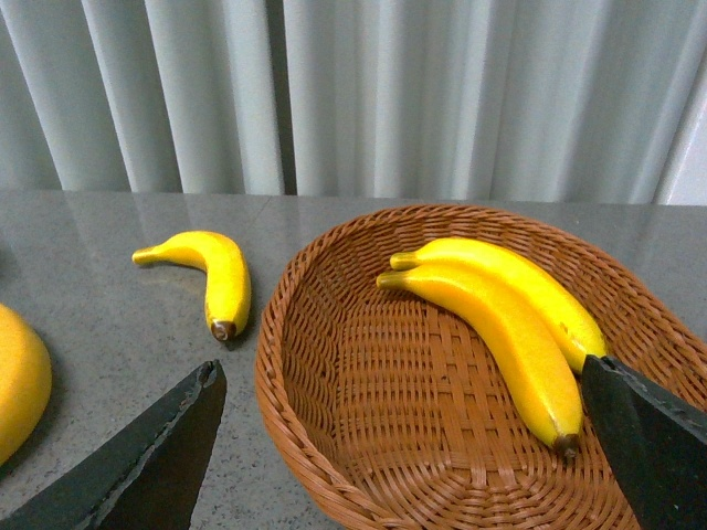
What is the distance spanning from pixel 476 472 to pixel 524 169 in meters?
0.513

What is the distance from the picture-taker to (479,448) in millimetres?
255

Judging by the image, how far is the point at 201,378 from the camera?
3.60 inches

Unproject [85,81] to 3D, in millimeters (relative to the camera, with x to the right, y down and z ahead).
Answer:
(-380, -268, 616)

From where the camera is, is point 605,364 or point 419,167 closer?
point 605,364

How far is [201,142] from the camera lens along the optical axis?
2.085 feet

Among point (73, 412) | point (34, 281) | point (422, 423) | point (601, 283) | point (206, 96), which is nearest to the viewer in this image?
point (422, 423)

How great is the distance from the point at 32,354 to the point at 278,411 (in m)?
0.203

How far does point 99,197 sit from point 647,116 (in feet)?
2.586

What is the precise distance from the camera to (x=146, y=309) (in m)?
0.397

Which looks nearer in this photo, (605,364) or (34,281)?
(605,364)

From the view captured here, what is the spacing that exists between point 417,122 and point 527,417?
0.469 meters

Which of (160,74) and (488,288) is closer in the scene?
(488,288)

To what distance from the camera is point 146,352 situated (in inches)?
13.59

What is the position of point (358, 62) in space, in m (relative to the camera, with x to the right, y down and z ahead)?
(0.006, -0.278, 0.584)

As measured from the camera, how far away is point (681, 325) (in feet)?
0.902

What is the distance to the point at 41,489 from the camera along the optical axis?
0.243 meters

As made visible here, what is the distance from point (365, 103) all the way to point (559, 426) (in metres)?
0.495

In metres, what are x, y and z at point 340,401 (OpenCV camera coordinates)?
(-0.009, 0.086, 0.288)

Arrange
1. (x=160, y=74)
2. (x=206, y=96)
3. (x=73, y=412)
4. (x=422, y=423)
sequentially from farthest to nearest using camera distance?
1. (x=206, y=96)
2. (x=160, y=74)
3. (x=73, y=412)
4. (x=422, y=423)

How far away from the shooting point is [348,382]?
0.993 feet

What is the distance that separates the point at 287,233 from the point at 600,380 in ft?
1.522

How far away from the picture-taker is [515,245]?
40.2cm
